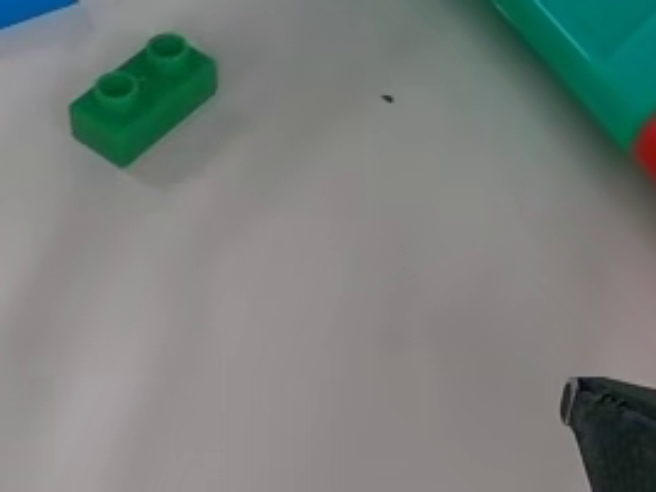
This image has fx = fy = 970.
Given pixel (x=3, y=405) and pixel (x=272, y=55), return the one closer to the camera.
pixel (x=3, y=405)
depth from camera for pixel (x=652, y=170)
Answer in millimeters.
185
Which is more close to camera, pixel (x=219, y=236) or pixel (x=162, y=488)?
pixel (x=162, y=488)
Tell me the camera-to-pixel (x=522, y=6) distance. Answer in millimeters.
208
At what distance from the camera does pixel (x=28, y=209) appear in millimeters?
205
